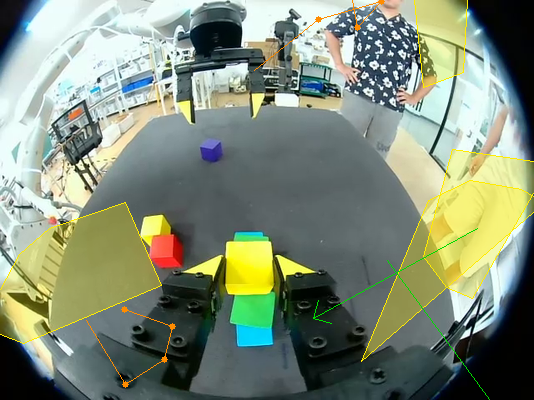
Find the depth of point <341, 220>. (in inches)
About 9 inches.

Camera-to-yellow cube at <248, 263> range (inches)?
About 4 inches.

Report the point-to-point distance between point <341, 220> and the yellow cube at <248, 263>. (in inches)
About 7 inches.

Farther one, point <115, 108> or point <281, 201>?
Point <115, 108>.

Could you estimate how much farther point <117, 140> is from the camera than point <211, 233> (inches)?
About 73 inches.

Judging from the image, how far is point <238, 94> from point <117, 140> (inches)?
About 97 inches.

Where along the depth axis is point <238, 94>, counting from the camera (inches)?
About 125 inches.

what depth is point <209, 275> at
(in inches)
About 3 inches.

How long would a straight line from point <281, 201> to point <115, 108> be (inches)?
About 198 inches.

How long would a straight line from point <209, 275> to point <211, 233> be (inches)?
About 6 inches.

